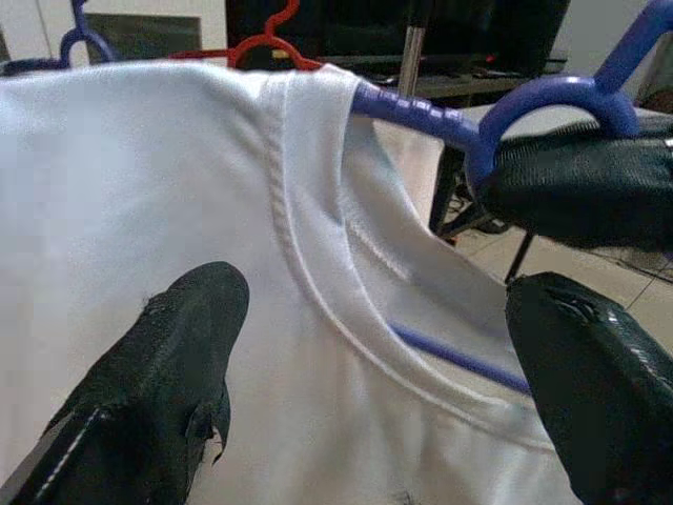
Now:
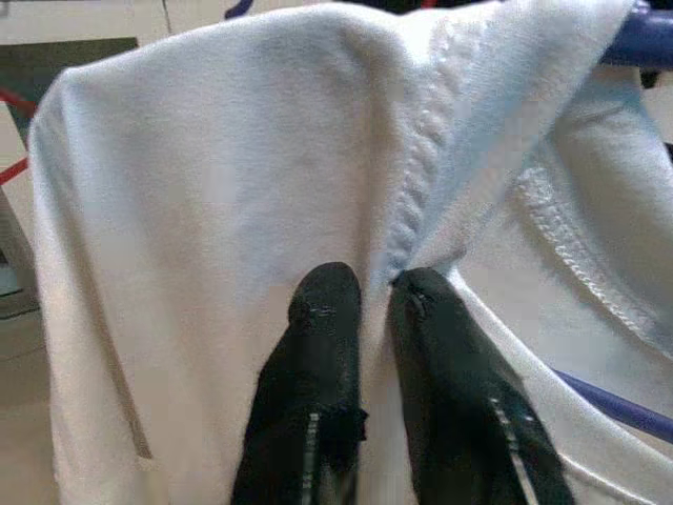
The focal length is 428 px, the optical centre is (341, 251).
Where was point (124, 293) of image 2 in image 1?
out of view
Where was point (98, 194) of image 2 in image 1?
out of view
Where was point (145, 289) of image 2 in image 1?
out of view
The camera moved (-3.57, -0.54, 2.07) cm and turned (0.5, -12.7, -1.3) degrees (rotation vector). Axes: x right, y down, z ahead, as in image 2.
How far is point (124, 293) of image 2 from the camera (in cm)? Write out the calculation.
In image 1: out of view, so can't triangulate
Depth ≈ 13.4 cm
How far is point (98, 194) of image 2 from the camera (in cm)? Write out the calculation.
In image 1: out of view, so can't triangulate
Depth ≈ 12.0 cm
